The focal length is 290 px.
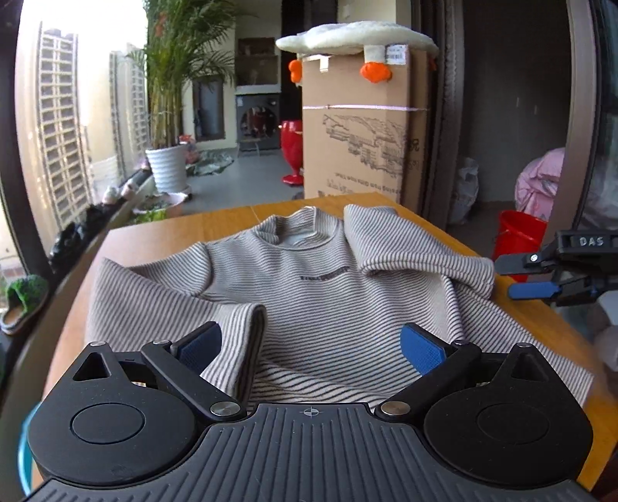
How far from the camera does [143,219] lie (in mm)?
1382

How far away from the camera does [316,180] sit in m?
1.127

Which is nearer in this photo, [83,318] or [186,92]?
[83,318]

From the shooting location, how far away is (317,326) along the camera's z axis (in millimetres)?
239

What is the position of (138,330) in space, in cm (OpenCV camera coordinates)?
(-13.4, 5.9, 19.1)

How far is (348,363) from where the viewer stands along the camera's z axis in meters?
0.201

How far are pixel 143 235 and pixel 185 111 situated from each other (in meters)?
3.753

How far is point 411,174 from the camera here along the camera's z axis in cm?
84.0

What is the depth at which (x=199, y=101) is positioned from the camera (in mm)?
3310

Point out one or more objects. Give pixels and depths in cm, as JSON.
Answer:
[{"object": "orange wooden table", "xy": [162, 235], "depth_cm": 40.5}]

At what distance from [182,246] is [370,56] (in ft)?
2.322

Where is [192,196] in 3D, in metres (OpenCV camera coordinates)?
(-0.916, -0.456, 2.100)

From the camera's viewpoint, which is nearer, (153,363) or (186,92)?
(153,363)

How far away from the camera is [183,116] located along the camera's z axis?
332.5 cm

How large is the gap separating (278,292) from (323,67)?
92.2 centimetres

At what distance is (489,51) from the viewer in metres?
1.297

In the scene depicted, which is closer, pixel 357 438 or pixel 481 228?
pixel 357 438

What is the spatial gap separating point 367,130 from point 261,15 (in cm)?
379.5
